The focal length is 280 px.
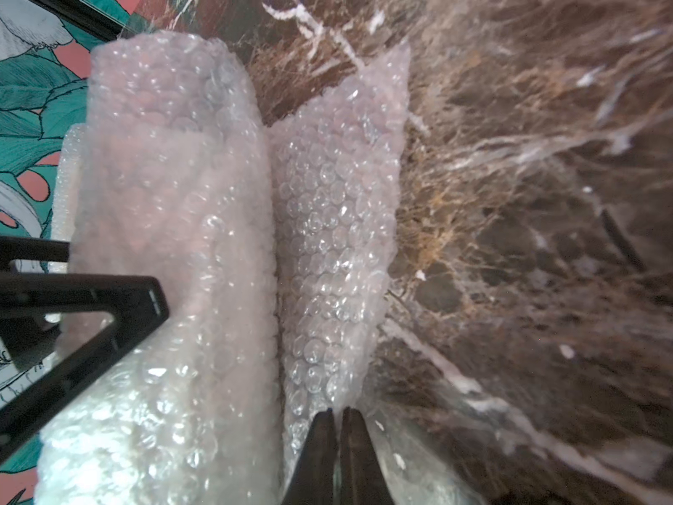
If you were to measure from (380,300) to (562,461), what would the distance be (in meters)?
0.066

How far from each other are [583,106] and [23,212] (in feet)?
2.271

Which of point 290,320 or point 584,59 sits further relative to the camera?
point 290,320

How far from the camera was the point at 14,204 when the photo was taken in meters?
0.451

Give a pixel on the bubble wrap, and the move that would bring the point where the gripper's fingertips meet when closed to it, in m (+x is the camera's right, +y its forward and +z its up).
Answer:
(337, 227), offset (0.000, 0.031, 0.063)

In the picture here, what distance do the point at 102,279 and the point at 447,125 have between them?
126 millimetres

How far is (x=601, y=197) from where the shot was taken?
7.4 centimetres

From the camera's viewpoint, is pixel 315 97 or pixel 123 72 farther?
pixel 315 97

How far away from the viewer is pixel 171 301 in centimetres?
10.7

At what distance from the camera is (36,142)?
0.469 metres

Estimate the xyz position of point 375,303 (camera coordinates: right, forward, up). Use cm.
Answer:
(1.6, 11.2, -1.9)

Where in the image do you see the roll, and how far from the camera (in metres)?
[171,244], 0.110 metres

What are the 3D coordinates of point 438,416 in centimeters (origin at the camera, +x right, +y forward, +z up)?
(3.5, 9.5, -5.2)

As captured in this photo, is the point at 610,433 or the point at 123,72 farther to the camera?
the point at 123,72

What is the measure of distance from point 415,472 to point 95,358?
0.114m

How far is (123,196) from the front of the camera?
109 mm

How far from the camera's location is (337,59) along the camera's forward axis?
5.58 inches

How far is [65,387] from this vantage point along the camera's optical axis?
83mm

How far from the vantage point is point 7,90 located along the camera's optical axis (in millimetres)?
446
